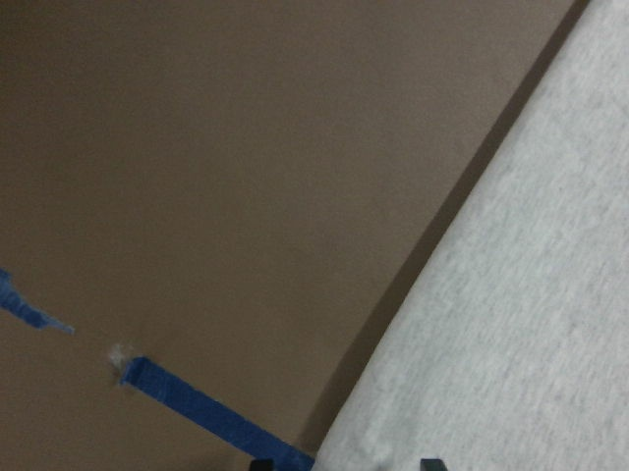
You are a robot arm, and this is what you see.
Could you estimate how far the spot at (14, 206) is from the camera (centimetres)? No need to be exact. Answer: Roughly 14 centimetres
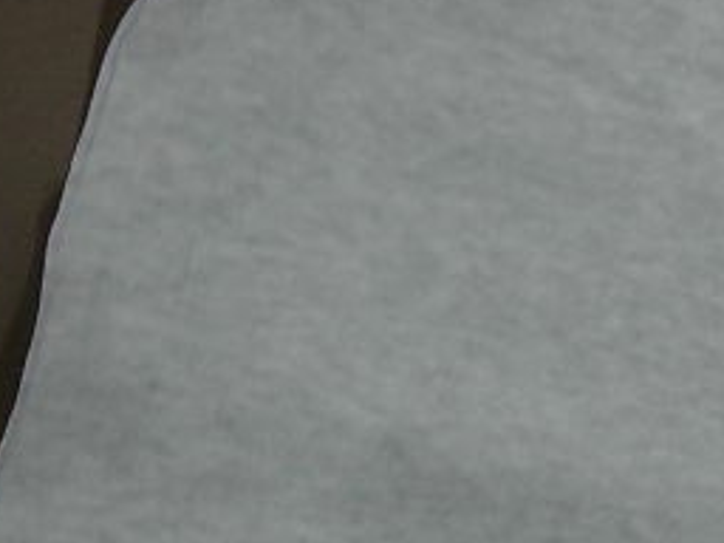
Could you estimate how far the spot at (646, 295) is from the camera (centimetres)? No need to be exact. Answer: Roughly 31 centimetres
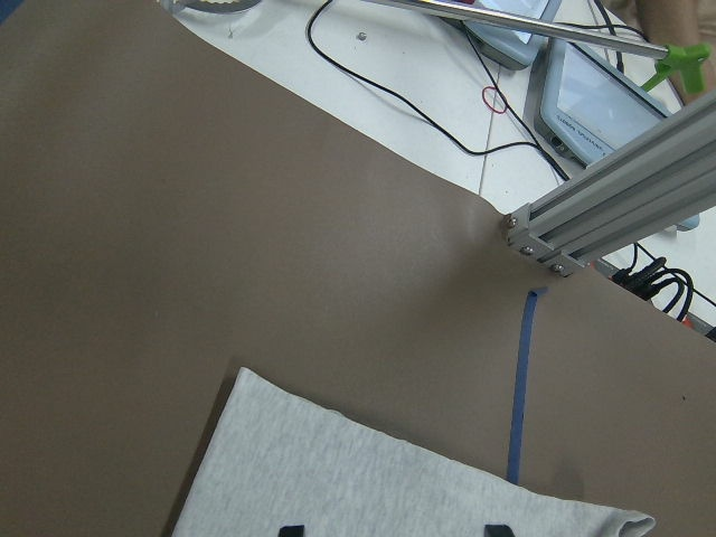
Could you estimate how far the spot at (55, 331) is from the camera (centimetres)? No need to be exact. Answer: Roughly 25 centimetres
